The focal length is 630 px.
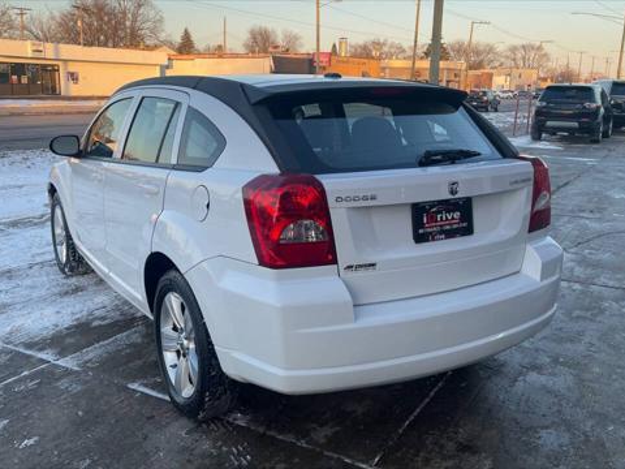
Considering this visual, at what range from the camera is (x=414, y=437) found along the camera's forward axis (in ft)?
10.3

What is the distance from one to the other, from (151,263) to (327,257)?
1268 millimetres

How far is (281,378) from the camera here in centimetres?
259

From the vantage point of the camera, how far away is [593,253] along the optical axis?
22.0 feet

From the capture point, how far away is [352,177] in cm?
266

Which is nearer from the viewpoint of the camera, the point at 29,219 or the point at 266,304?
the point at 266,304

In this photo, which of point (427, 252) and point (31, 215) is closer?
point (427, 252)

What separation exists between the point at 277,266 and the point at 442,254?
77 centimetres

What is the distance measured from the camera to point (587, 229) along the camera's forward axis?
25.6 feet

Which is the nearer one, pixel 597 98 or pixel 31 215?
pixel 31 215

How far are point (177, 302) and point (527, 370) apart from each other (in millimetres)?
2164

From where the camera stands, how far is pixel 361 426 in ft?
10.6

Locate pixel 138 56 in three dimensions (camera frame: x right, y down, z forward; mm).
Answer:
(-18056, -18458, 65091)

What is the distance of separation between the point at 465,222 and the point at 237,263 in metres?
1.07

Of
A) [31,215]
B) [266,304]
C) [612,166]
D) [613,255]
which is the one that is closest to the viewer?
[266,304]

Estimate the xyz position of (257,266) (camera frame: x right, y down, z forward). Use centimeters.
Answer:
(-23, 13, 259)

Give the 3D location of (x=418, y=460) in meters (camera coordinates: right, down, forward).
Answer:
(0.49, 1.04, 2.93)

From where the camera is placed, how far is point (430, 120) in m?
3.33

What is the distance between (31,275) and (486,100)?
42.4 metres

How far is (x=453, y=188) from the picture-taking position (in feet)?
9.35

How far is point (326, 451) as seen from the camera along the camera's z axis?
9.80ft

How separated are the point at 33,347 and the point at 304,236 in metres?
2.47

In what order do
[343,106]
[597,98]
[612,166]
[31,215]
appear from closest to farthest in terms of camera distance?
[343,106] → [31,215] → [612,166] → [597,98]
